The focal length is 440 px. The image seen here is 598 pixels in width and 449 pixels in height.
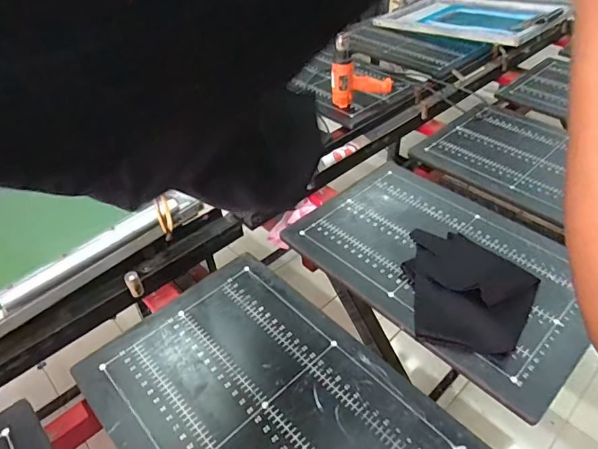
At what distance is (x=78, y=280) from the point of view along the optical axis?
33.96 inches

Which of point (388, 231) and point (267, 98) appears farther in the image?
point (388, 231)

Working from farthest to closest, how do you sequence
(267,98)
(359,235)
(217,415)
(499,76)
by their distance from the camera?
(499,76) → (359,235) → (217,415) → (267,98)

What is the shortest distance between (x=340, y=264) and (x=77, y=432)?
0.58 meters

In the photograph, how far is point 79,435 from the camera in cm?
77.5

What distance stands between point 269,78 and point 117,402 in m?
0.57

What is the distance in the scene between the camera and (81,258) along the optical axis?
0.86m

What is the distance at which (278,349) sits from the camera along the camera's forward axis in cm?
79.3

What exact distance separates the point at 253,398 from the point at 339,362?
15.7 cm

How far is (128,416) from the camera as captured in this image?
2.328 ft

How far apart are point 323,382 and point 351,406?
0.06 meters

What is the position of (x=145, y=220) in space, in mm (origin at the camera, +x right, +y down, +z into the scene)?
(-318, -8, 916)

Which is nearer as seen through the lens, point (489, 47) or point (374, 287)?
point (374, 287)

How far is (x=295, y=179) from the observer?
67.9 cm

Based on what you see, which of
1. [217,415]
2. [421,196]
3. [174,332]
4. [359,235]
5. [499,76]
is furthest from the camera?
[499,76]

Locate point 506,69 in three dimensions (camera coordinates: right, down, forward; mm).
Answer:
(810, -603, 1732)

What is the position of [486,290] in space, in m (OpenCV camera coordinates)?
(0.356, 0.124, 0.839)

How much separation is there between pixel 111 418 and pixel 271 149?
498mm

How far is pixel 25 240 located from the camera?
1297 mm

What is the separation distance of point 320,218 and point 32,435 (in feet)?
2.30

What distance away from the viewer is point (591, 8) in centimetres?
30.8

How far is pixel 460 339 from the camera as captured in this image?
79.7 cm

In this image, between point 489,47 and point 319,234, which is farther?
point 489,47
